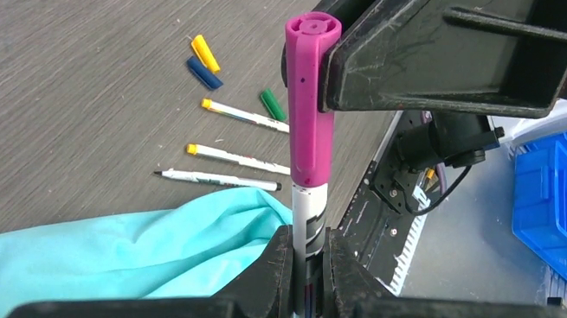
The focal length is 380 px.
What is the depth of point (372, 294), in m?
0.083
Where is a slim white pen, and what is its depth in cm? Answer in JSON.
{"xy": [215, 107], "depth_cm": 39.1}
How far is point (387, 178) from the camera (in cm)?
52.8
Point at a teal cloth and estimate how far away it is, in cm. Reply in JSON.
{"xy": [161, 254], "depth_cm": 31.6}
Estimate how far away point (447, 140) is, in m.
0.475
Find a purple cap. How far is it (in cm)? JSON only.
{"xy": [314, 28], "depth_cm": 8.1}
